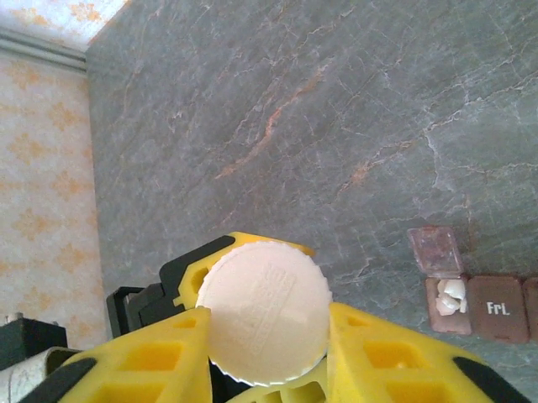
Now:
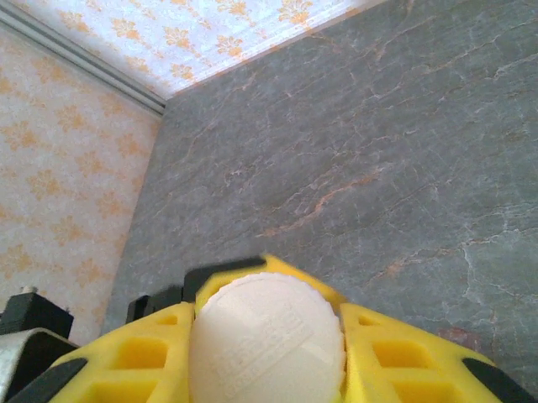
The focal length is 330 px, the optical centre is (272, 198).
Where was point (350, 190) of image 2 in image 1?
[297, 101]
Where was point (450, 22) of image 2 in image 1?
out of view
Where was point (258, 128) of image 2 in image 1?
[185, 57]
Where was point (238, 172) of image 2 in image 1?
[179, 114]
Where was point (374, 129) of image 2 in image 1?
[307, 22]
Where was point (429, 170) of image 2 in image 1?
[374, 54]
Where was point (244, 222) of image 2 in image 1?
[200, 167]
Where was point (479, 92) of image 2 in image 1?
out of view
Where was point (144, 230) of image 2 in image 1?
[109, 201]
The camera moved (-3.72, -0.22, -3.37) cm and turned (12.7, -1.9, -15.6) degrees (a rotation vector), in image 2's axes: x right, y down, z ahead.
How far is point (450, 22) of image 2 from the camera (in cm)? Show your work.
Same point in image 1: out of view, so can't triangulate
Depth ~ 35.3 cm
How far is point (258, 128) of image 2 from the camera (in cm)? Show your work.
Same point in image 1: (185, 57)
Lens distortion: small
With the camera's turn undone = (185, 57) rotated by (-12.7, 1.9, 15.6) degrees = (231, 122)
Disparity in x = 231 - 258 = -27 px
Pixels from centre = 231 - 272 = -41 px
Depth = (focal length * move right - pixels from centre * move ahead) / disparity = (330 * (-3.72) - (-41) * (-3.37)) / (-27) = (-1227.6 - 138.17) / (-27) = -1365.77 / (-27) = 50.6 cm
